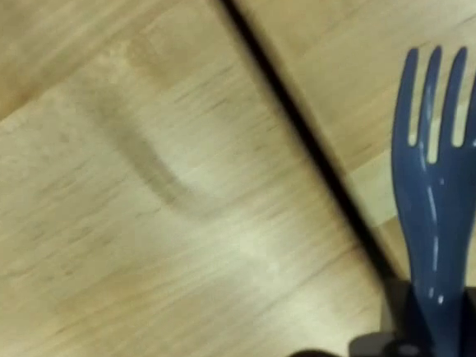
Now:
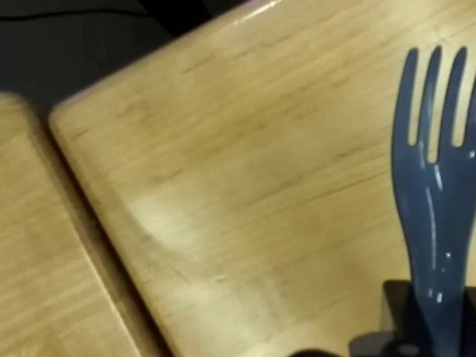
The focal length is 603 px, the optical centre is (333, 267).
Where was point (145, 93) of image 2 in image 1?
out of view
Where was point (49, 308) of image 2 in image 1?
[128, 1]
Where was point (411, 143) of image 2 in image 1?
moved
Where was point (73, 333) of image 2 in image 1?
[154, 26]
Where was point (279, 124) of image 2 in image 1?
out of view
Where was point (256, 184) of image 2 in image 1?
out of view
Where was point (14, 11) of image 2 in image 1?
out of view
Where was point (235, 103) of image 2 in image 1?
out of view
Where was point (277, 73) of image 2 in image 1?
out of view
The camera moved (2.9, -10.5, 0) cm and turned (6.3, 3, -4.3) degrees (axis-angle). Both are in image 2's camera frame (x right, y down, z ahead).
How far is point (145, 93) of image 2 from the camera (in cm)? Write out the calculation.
Same point in image 1: out of view, so can't triangulate
Depth by eye ≈ 24.6 cm
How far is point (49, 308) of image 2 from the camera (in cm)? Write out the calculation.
Same point in image 1: (128, 1)
Lens distortion: small
Without the rotation = (128, 1) rotated by (-6.3, -3, 4.3) degrees = (119, 58)
Parallax in y = 58 − 308 = -250 px
Pixels from centre = 58 − 267 = -209 px
Depth = (focal length × move down − pixels from centre × move ahead) / parallax = (603 × (-10.5) − (-209) × 0) / (-250) = (-6331.5 − 0) / (-250) = -6331.5 / (-250) = 25.3 cm
